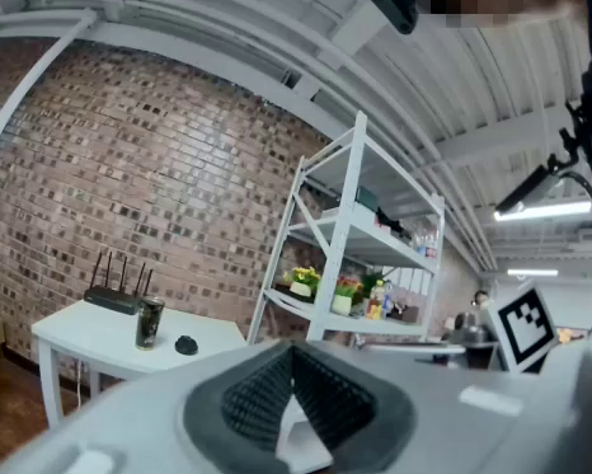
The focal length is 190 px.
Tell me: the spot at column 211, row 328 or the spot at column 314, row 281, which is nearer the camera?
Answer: The spot at column 211, row 328
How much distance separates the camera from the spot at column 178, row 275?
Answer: About 94.9 centimetres
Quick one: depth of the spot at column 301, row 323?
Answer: About 131.8 centimetres
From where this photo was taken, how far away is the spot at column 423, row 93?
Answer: About 124.0 centimetres
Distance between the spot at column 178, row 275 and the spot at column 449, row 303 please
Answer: About 397.4 centimetres
